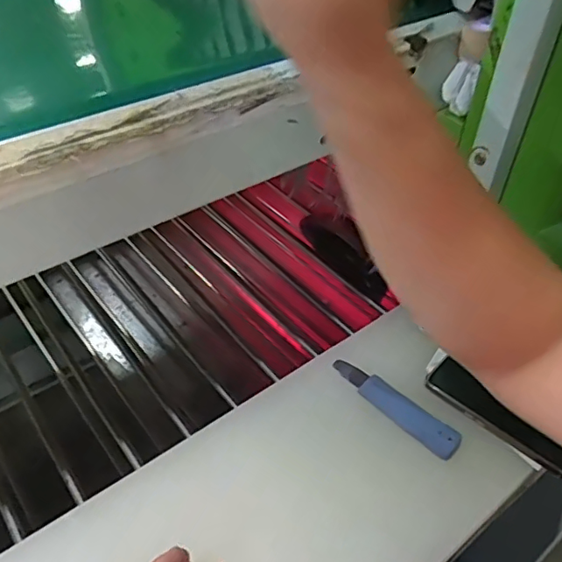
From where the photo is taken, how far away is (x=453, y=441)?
1.803 feet

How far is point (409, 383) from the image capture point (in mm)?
613

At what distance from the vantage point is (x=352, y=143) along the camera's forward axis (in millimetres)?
265

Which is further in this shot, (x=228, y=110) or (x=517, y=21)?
(x=517, y=21)

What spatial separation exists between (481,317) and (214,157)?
0.228 metres

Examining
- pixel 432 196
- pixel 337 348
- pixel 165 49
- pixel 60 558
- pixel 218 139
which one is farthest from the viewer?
pixel 165 49

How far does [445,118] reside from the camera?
581mm

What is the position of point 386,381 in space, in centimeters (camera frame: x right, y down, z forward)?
(11.6, 11.0, 61.4)

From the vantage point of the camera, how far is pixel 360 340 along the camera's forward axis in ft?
2.090

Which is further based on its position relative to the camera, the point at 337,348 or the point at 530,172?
the point at 337,348

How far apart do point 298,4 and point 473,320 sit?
0.699ft

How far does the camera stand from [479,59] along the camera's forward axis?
531 millimetres

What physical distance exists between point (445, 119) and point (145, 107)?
0.323 metres

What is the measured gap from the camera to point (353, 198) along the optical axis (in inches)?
12.13

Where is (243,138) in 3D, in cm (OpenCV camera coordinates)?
(-2.9, -10.9, 42.9)

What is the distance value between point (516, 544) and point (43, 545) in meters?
0.744

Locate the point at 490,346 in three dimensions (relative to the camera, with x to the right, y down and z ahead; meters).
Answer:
(0.131, 0.041, 0.349)

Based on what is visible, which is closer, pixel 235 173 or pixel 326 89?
pixel 326 89

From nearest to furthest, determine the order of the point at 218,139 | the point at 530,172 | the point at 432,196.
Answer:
the point at 432,196 → the point at 218,139 → the point at 530,172

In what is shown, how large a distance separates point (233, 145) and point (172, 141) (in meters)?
0.051

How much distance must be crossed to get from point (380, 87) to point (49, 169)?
0.219 meters

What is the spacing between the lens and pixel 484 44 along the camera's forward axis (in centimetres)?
51.5

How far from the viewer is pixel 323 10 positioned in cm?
21.3
